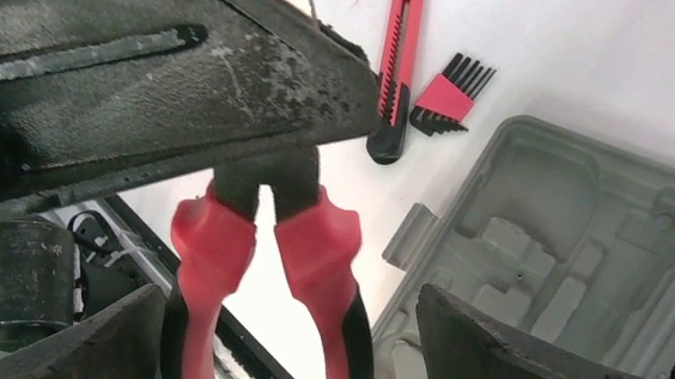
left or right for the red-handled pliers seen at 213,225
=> Left.
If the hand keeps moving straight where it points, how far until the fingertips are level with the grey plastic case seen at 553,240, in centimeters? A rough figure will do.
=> 9 centimeters.
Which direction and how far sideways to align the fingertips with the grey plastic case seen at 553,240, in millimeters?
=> 155 millimeters right.
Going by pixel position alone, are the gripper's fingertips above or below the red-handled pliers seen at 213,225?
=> Below.
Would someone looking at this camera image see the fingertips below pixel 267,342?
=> No.
